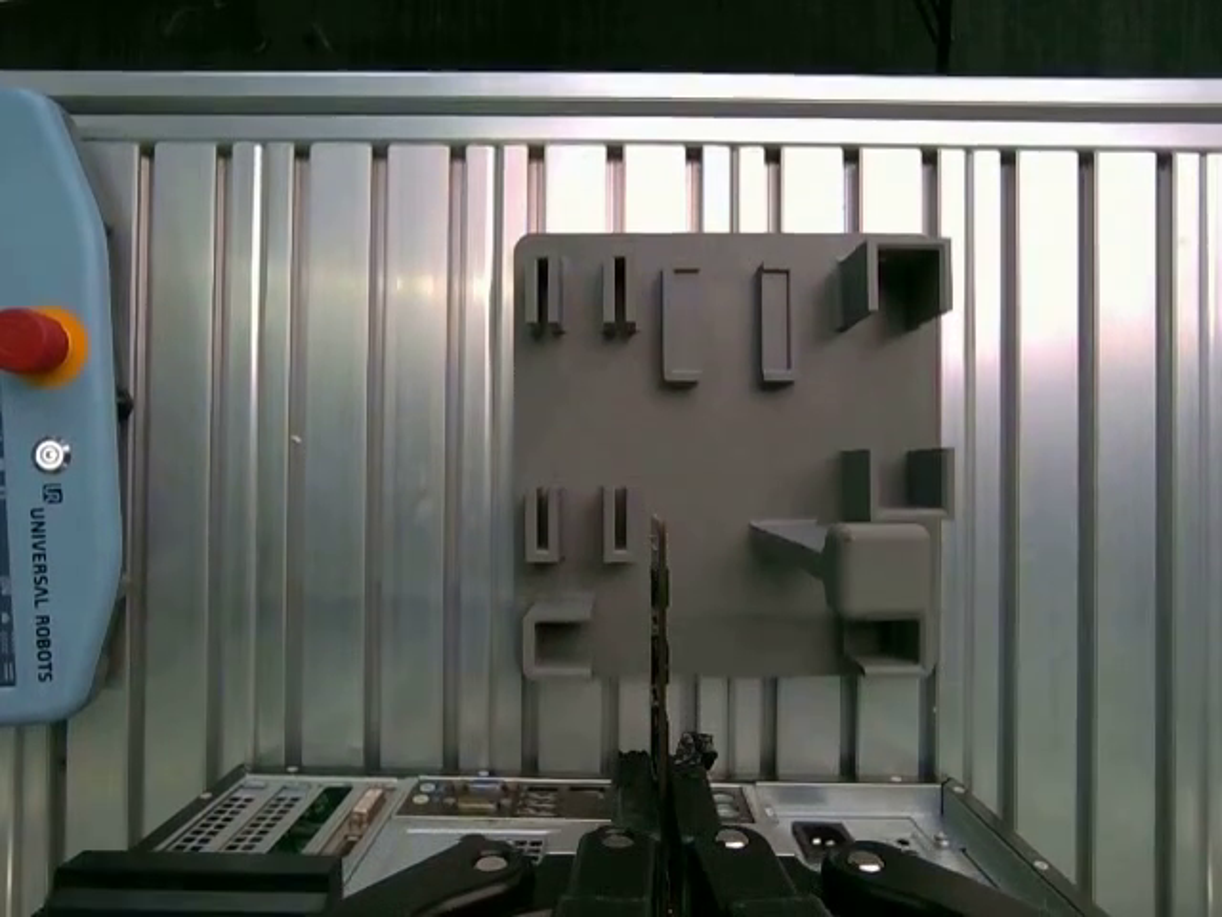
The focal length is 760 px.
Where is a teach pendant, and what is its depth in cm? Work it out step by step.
Location: (48, 423)
Edges: (61, 111), (61, 719)
Size in the image = 719 - 111 = 608 px
Real size ≈ 27.9 cm
Depth = focal length * real size / size in the image = 760 * 27.9 / 608 = 34.9 cm
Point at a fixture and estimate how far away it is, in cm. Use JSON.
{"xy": [736, 423], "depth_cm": 36.8}
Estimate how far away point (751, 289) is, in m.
0.368
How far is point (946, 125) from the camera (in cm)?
37.7
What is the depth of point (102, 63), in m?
1.148
